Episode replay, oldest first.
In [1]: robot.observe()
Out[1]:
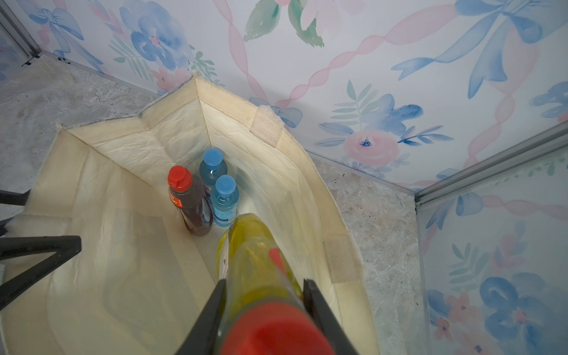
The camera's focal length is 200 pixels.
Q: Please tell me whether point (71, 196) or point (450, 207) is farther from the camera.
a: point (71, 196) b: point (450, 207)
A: b
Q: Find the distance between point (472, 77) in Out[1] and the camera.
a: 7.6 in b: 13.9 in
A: b
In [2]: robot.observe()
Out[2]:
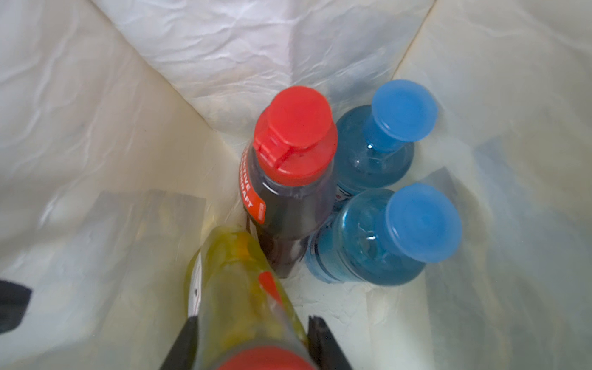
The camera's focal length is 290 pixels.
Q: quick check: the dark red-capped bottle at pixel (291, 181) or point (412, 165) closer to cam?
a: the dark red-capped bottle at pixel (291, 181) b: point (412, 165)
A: a
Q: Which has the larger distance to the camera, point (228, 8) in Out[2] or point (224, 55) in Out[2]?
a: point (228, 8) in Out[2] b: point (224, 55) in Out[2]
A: b
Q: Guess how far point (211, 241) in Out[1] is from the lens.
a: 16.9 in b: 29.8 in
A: a
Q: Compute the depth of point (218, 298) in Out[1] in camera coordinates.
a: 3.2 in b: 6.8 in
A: a
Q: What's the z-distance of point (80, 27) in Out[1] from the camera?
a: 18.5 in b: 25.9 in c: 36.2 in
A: a
